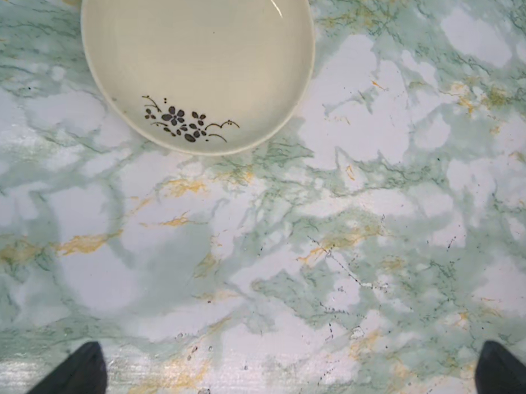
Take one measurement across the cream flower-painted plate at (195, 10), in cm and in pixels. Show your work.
Real size ≈ 15.2 cm
Edges: (82, 32), (313, 32)
Apparent size = 313 − 82 = 231 px
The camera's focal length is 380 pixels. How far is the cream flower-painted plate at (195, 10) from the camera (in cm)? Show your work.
Depth = focal length × real size / apparent size = 380 × 15.2 / 231 = 25.0 cm
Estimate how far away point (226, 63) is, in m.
0.271
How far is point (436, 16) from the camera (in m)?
0.339
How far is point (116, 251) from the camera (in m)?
0.247
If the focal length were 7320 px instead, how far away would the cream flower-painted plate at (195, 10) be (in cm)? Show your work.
Depth = focal length × real size / apparent size = 7320 × 15.2 / 231 = 481.7 cm
